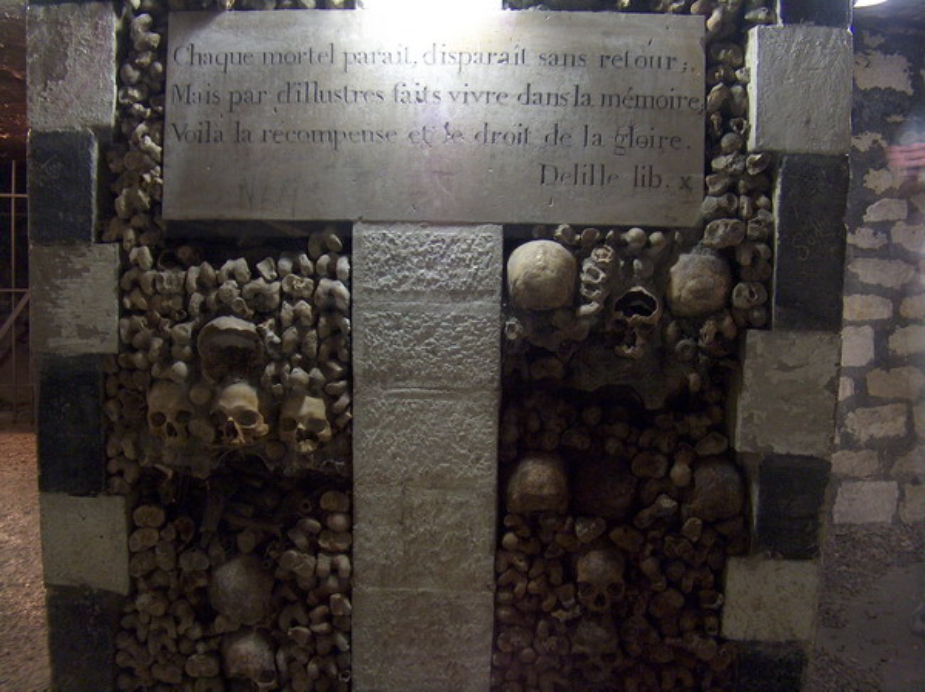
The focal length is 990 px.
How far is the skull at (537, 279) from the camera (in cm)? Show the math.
Edge pixels: (506, 272), (577, 272)
Actual size ≈ 15.4 cm
Size in pixels = 577 - 506 = 71 px
Distance = focal length * actual size / size in pixels = 990 * 15.4 / 71 = 214.7 cm
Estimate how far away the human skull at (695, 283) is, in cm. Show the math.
Edge pixels: (698, 248), (698, 316)
Actual size ≈ 14.7 cm
Size in pixels = 316 - 248 = 68 px
Distance = focal length * actual size / size in pixels = 990 * 14.7 / 68 = 214.0 cm
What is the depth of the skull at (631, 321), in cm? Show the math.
Edge pixels: (634, 285), (634, 358)
Actual size ≈ 15.7 cm
Size in pixels = 358 - 285 = 73 px
Distance = focal length * actual size / size in pixels = 990 * 15.7 / 73 = 212.9 cm
